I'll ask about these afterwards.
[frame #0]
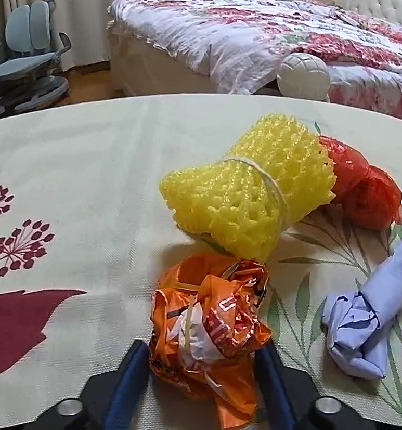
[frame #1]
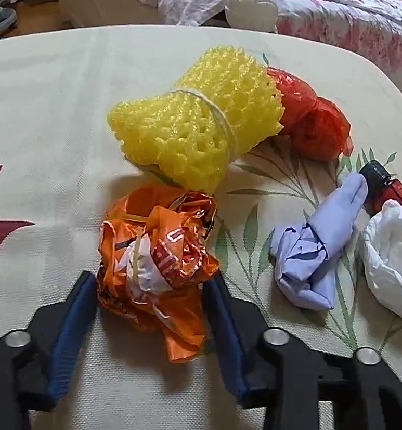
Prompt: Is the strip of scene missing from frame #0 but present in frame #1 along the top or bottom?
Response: bottom

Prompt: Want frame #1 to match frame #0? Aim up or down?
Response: up

